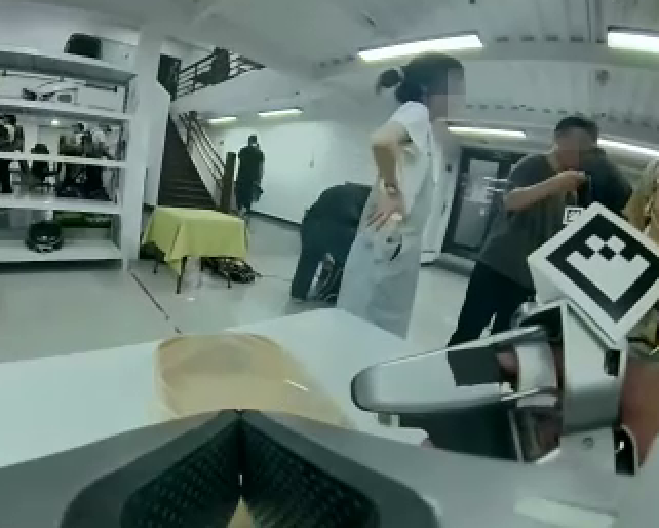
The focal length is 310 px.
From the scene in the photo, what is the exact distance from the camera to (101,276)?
7.463ft

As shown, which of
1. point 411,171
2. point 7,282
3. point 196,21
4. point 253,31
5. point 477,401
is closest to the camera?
point 477,401

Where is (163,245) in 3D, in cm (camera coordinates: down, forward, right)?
(-16.2, 235.2, -138.9)

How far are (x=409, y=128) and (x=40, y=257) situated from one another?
2.853 metres

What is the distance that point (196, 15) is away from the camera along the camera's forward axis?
261.3 centimetres

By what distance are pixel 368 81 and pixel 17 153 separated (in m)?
4.554

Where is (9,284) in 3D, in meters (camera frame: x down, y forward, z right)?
(0.166, 1.568, -2.412)

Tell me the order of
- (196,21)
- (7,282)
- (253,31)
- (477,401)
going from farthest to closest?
(253,31)
(196,21)
(7,282)
(477,401)

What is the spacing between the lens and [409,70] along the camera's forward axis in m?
1.093

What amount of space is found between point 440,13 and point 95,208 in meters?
3.803

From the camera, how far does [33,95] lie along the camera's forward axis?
5.149 feet

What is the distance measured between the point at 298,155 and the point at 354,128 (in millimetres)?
1123

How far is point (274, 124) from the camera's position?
5611 mm

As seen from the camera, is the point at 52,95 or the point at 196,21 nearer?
the point at 52,95

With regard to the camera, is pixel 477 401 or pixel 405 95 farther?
pixel 405 95

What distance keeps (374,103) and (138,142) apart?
3.777m

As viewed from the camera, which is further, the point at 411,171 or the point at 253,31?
the point at 253,31

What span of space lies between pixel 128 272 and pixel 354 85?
14.074ft

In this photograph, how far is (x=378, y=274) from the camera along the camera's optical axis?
112.9 centimetres

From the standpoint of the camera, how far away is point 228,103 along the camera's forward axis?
534.7 centimetres

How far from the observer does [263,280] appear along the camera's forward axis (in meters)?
3.357

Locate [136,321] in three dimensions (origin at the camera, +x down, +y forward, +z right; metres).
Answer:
(0.399, 1.790, -1.277)

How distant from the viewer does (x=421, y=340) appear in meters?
2.788
